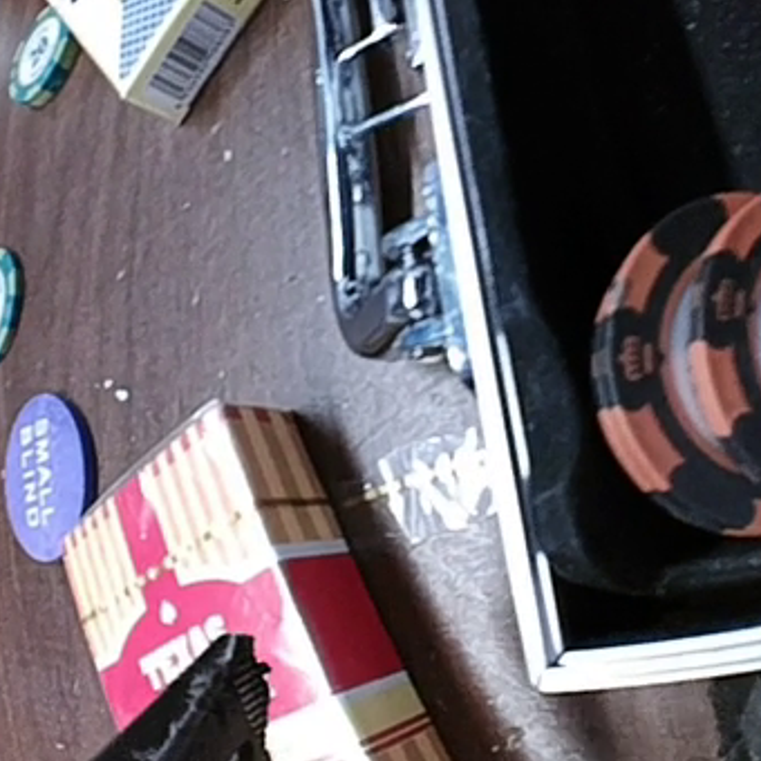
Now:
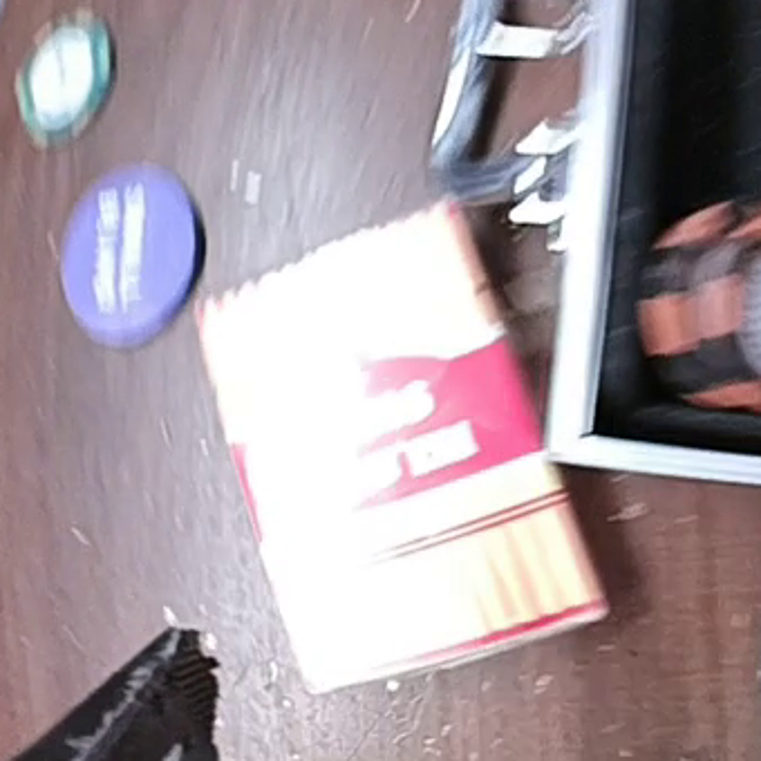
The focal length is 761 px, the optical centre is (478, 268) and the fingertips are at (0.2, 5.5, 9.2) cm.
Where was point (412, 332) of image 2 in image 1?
[206, 552]
